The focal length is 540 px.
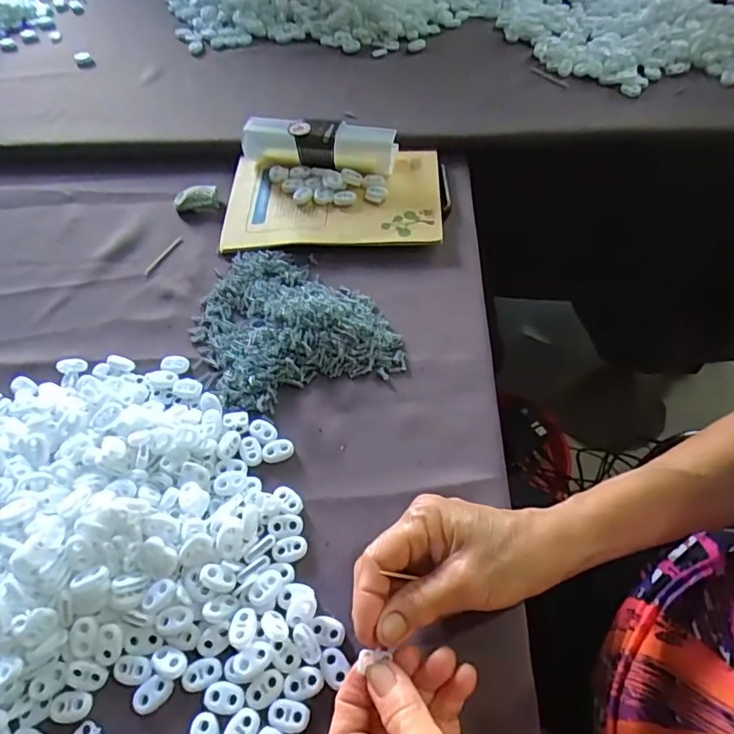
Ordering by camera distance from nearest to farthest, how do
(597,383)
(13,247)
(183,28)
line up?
(13,247) → (183,28) → (597,383)

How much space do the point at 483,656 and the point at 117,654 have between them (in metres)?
0.211

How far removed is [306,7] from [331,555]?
2.426 ft

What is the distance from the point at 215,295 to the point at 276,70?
39.4 cm

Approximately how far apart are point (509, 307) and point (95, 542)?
34.73 inches

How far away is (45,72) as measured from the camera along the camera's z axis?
722 millimetres

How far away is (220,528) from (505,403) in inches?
27.50

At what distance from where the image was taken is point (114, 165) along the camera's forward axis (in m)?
0.598

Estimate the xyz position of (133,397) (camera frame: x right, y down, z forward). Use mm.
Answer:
(-177, 23, 413)

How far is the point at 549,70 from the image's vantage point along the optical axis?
2.122 feet

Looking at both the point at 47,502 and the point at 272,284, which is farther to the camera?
the point at 272,284

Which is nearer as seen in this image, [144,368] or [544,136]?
[144,368]

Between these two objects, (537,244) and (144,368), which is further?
(537,244)

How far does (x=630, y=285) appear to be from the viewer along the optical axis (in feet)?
2.166

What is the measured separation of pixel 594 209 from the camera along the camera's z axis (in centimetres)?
57.9

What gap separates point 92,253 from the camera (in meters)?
0.533

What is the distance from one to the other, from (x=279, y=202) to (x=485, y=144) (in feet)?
0.721

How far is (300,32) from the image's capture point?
74.5 centimetres

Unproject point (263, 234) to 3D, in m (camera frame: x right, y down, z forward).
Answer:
(-0.098, -0.126, 0.516)

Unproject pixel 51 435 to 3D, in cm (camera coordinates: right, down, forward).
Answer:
(-22.2, 4.8, 38.3)

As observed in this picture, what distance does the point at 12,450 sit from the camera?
1.259ft

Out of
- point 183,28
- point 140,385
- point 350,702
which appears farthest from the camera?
point 183,28

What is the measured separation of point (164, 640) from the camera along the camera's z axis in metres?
0.321
